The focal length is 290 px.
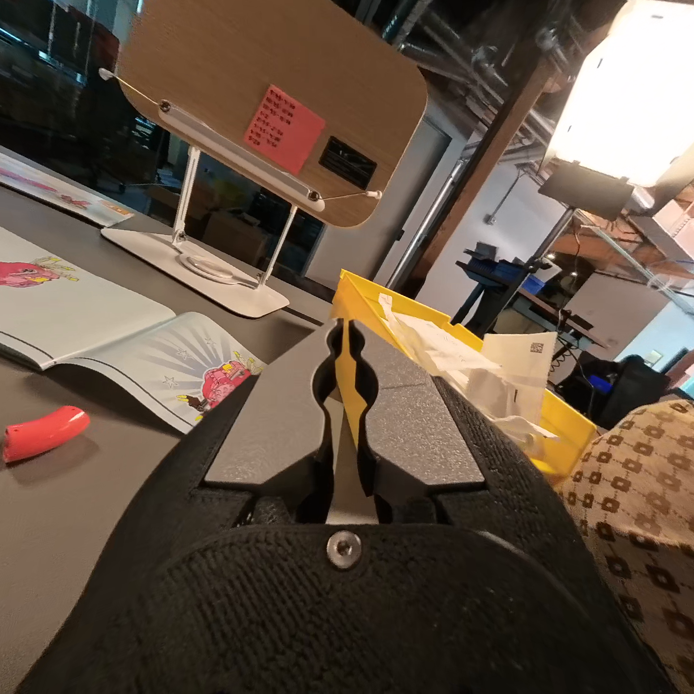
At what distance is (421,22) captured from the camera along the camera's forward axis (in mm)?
2566

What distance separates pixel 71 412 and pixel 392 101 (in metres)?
0.475

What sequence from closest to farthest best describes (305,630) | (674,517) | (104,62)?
(305,630)
(674,517)
(104,62)

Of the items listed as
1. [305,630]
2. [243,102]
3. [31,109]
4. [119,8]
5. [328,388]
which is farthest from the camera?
[119,8]

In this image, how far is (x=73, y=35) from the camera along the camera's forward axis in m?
3.065

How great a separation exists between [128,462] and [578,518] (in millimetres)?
377

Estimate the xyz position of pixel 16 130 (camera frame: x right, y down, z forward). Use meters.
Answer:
(-3.061, -2.003, 2.696)

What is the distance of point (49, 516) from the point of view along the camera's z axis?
0.385 feet

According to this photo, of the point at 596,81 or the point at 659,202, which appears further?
the point at 659,202

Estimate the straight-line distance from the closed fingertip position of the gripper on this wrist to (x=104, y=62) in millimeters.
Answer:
5500

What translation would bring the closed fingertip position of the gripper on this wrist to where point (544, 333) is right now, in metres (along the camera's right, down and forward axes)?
(0.215, -0.001, 0.163)

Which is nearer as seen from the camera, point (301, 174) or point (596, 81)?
point (301, 174)

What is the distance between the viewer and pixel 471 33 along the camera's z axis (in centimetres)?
267.3

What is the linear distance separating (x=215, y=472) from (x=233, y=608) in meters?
0.029

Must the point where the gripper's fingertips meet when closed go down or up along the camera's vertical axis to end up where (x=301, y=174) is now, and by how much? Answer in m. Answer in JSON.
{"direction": "up", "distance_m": 0.213}

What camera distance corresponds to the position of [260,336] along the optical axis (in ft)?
1.135

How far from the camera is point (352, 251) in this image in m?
4.123

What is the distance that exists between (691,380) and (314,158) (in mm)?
7161

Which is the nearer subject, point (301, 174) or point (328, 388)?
point (328, 388)

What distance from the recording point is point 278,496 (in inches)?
2.56

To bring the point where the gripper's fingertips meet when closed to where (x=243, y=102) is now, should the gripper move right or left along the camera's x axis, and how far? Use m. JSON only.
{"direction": "left", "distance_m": 0.128}

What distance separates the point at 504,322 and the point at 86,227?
460.4 cm

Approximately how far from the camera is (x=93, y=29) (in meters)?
3.264

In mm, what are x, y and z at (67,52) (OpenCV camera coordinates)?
(-2907, -3069, 3031)

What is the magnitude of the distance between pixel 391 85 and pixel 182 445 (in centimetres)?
49.2

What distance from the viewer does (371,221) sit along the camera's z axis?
3.994 m

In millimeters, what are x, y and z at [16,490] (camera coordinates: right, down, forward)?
(-135, 59, 119)
